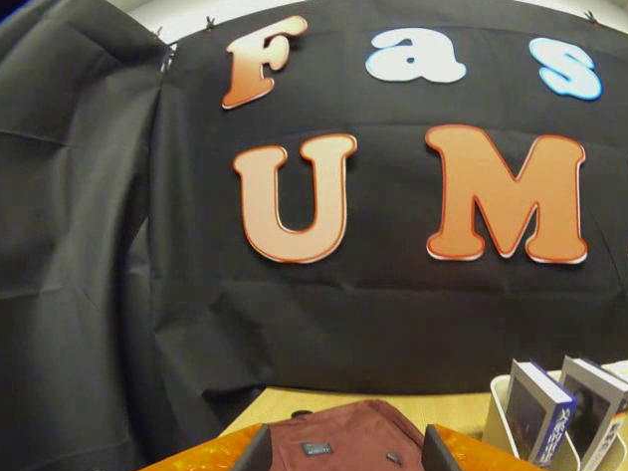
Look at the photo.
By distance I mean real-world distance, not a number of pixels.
distance the spot at pixel (195, 283) to the spot at pixel (531, 181) - 79.8 centimeters.
measured depth of the spot at pixel (531, 181) - 52.7 centimeters.
the spot at pixel (195, 283) distance to camera - 73.6 centimeters.
the spot at pixel (571, 215) depth estimate - 51.2 centimeters.
lens-to-spot at pixel (390, 133) distance - 60.1 centimeters.
the spot at pixel (101, 360) / the spot at pixel (390, 133) distance - 81.5 centimeters.
the spot at pixel (444, 282) distance from lens - 61.8 centimeters.
the spot at pixel (101, 360) camera distance - 53.2 centimeters.
